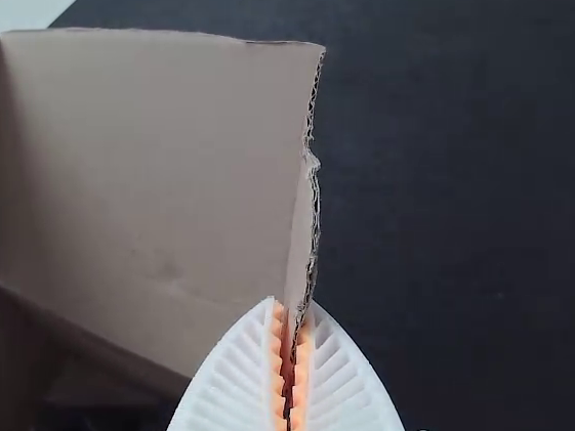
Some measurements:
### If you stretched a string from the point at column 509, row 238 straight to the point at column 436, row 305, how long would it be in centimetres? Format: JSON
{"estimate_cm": 6.5}

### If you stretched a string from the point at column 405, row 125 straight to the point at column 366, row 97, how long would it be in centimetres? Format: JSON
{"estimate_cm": 4.2}

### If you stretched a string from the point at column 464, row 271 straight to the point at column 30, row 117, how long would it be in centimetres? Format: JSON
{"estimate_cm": 24.3}

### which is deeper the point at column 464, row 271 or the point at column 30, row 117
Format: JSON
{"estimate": "point at column 464, row 271"}

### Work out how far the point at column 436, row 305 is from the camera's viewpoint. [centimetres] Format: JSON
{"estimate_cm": 30.0}

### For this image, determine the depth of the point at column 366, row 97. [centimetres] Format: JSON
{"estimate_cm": 41.0}

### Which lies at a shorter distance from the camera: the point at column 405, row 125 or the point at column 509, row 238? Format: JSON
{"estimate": "point at column 509, row 238"}

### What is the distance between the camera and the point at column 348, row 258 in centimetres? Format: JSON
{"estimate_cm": 33.0}

